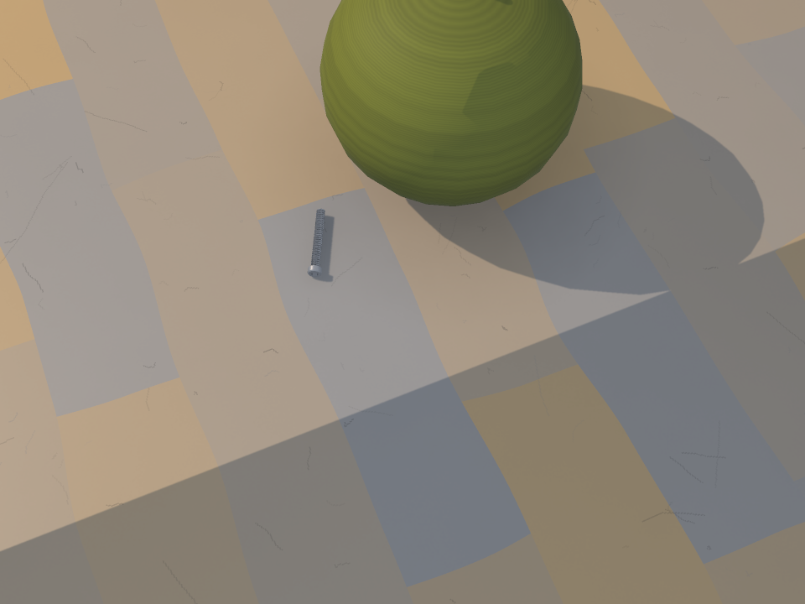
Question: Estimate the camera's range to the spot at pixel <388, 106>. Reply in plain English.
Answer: 284 mm from the camera.

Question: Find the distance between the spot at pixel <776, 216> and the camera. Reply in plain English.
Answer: Estimated at 337 mm.

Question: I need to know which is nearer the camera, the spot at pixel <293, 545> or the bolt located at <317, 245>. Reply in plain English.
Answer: Looks like the spot at pixel <293, 545>.

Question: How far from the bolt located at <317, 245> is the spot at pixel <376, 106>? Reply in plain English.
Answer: Approximately 59 mm.

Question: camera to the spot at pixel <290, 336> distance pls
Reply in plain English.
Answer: Its depth is about 314 mm.

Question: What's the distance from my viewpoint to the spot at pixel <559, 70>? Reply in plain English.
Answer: The camera is 288 mm from the spot at pixel <559, 70>.

